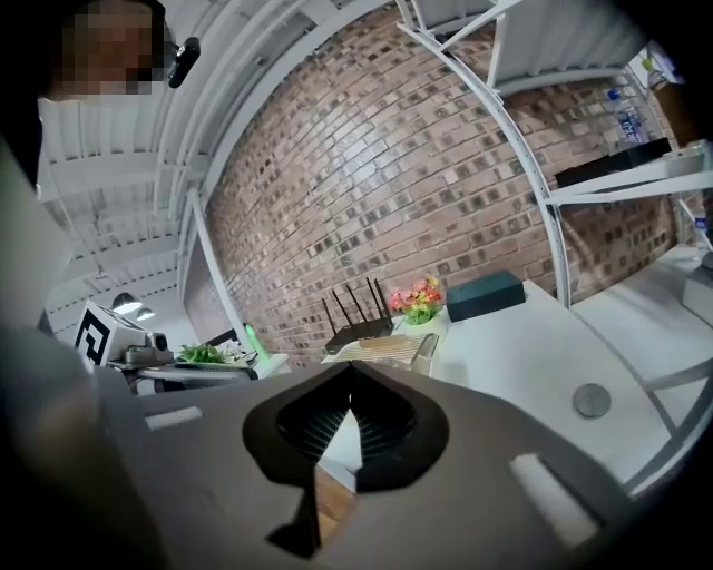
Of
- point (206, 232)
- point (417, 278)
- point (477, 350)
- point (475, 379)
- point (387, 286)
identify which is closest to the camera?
point (475, 379)

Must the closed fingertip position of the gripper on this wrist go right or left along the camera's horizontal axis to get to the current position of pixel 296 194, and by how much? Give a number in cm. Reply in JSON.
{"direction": "left", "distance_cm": 29.7}

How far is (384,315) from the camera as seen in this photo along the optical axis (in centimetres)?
73.9

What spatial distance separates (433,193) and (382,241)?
0.268 m

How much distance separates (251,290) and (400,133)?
1.468 metres

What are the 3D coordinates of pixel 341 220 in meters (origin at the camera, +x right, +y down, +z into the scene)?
(-0.059, -0.269, 0.738)

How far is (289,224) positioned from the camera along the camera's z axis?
891 mm

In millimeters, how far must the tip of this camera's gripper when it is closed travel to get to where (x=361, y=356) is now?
242

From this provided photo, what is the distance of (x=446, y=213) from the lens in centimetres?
53.3

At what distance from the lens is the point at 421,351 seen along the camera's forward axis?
0.718 feet

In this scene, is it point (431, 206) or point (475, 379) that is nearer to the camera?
point (475, 379)

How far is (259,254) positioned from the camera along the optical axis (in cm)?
110.9

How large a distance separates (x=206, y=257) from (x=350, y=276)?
1.452m

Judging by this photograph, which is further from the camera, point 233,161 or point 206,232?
point 206,232

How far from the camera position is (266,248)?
3.427ft

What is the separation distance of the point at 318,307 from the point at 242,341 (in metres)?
0.968

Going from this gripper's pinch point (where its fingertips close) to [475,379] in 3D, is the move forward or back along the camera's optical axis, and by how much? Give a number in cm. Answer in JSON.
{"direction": "forward", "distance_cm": 15.2}

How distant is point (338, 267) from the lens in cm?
81.7

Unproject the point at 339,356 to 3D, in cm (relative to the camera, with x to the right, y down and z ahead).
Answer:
(-3.4, 16.8, 35.0)

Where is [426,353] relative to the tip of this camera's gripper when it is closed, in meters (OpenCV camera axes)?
(0.108, 0.051, 0.110)

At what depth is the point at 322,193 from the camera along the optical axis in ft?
2.428

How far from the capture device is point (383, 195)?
0.619 metres

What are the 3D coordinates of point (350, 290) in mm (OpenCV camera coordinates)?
(-18, 43, 738)

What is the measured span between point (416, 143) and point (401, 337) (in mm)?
660

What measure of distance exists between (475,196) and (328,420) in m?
0.684

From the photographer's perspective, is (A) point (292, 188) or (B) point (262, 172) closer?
(A) point (292, 188)

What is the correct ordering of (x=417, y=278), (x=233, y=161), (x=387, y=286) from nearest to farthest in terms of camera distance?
1. (x=417, y=278)
2. (x=387, y=286)
3. (x=233, y=161)
